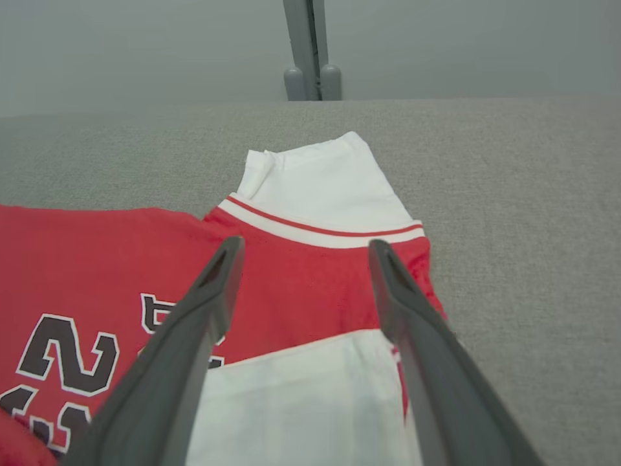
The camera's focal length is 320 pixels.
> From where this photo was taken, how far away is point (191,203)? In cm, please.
27.3 cm
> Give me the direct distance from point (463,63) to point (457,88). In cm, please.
5.0 cm
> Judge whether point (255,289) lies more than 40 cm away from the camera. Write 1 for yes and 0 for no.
0
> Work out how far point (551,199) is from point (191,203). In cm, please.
28.8 cm
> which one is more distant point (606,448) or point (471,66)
point (471,66)
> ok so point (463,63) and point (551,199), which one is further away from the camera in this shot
point (463,63)
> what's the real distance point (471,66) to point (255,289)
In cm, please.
54.8 cm
